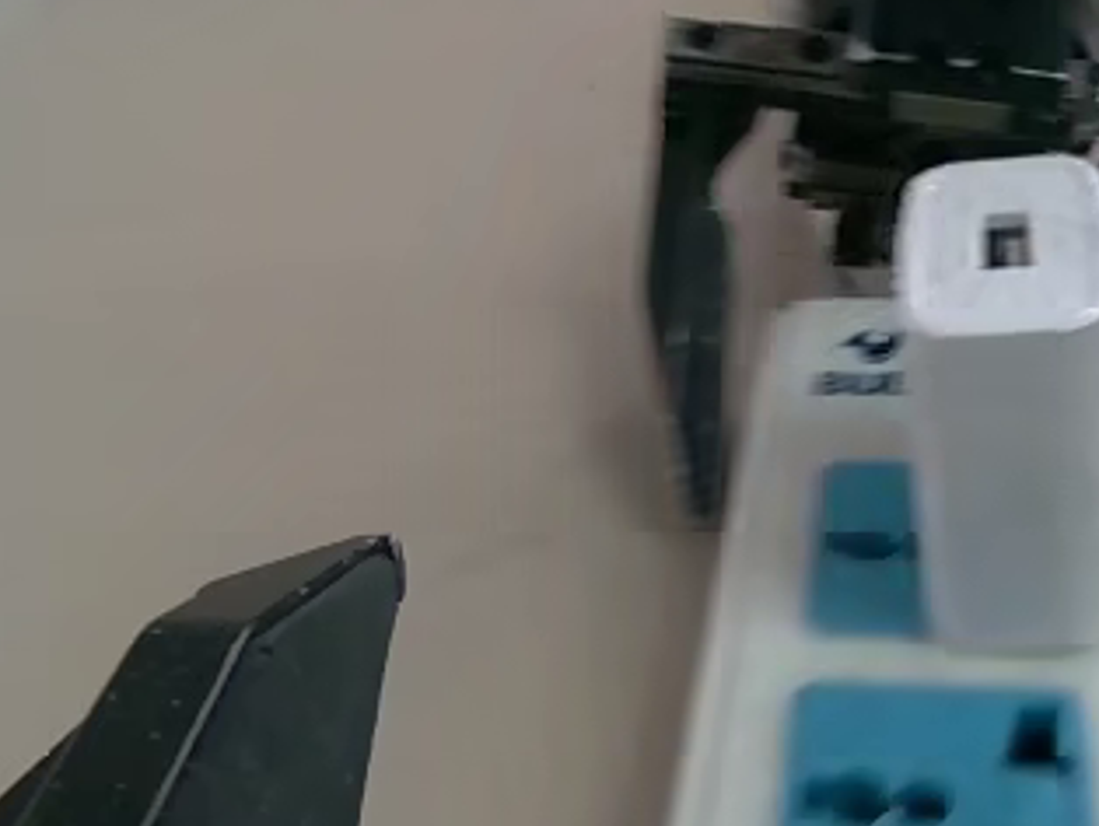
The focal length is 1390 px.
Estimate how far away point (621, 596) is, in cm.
23.6
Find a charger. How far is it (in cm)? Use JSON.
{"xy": [1023, 425], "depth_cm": 14.9}
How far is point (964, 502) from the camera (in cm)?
15.5
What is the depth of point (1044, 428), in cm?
14.9
